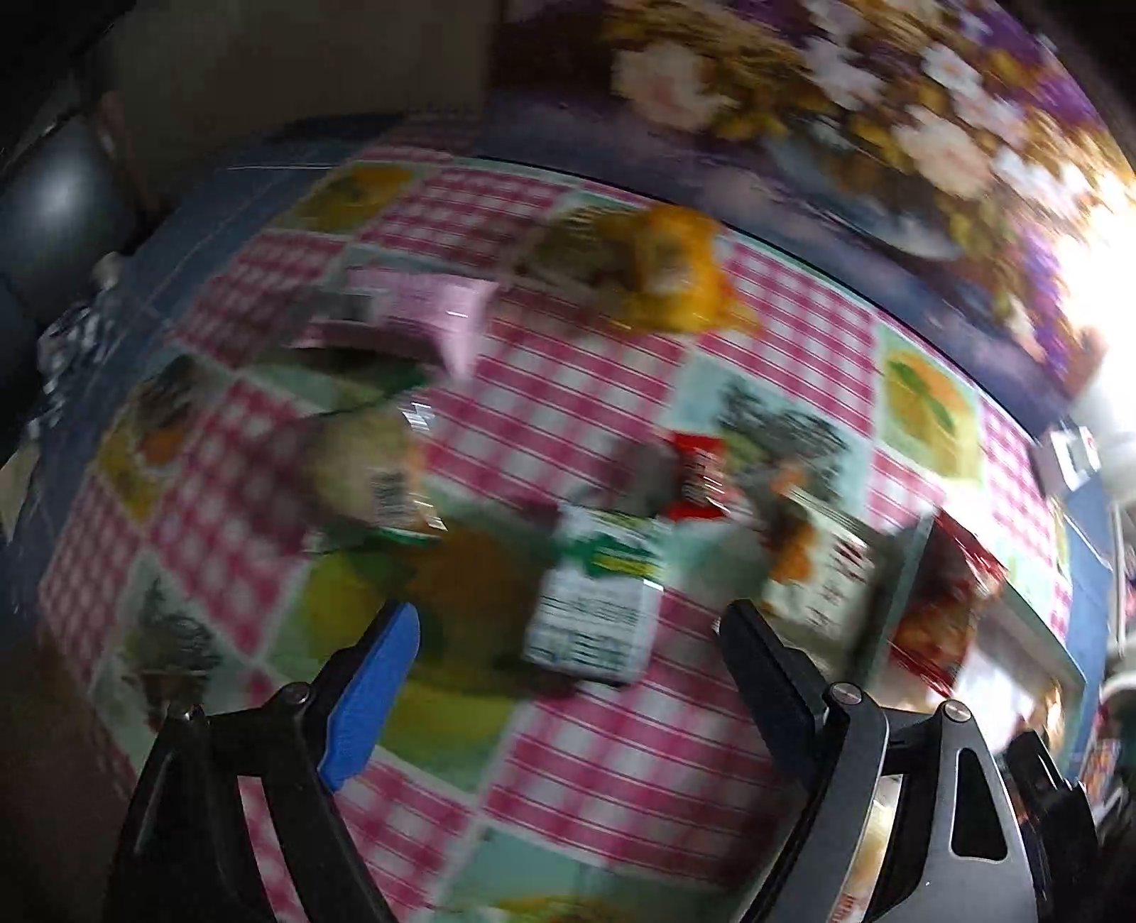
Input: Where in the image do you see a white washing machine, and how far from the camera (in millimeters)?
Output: can't see any white washing machine
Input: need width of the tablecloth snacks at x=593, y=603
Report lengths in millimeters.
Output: 44
